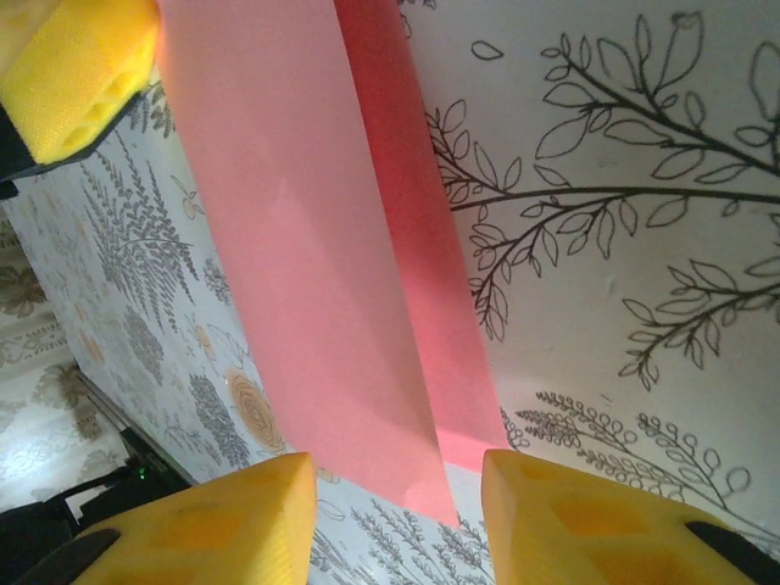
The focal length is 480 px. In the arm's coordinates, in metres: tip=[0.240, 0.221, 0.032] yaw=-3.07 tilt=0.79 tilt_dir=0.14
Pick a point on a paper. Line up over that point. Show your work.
Paper: at (464, 402)
Where the gripper would land: (466, 417)
Gap right in the picture: about -0.001 m
Gap up in the picture: about 0.004 m
Picture right, in the arm's axes = (cos(yaw), sin(yaw)) = (cos(-3.07), sin(-3.07)) = (-0.997, -0.072)
Picture up, in the arm's axes = (-sin(yaw), cos(yaw)) = (0.072, -0.997)
Move = gap right * picture right + gap up * picture up = -0.001 * (-0.997, -0.072) + 0.004 * (0.072, -0.997) = (0.001, -0.004) m
Goal = tip + move = (0.240, 0.221) + (0.001, -0.004) = (0.241, 0.217) m
Length of the move = sqrt(0.001^2 + (-0.004)^2) = 0.004 m
Lined up before moving (within 0.02 m)? 0.004 < 0.02, so yes
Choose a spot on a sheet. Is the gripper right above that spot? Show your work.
Sheet: at (640, 255)
Where the gripper would land: (466, 417)
Gap right in the picture: about 0.027 m
Gap up in the picture: about 0.047 m
Picture right, in the arm's axes = (cos(yaw), sin(yaw)) = (cos(-3.07), sin(-3.07)) = (-0.997, -0.072)
Picture up, in the arm's axes = (-sin(yaw), cos(yaw)) = (0.072, -0.997)
Move = gap right * picture right + gap up * picture up = 0.027 * (-0.997, -0.072) + 0.047 * (0.072, -0.997) = (-0.024, -0.049) m
Goal = tip + move = (0.240, 0.221) + (-0.024, -0.049) = (0.216, 0.172) m
Length of the move = sqrt((-0.024)^2 + (-0.049)^2) = 0.055 m
Lined up (within 0.02 m)? 0.055 >= 0.02, so no
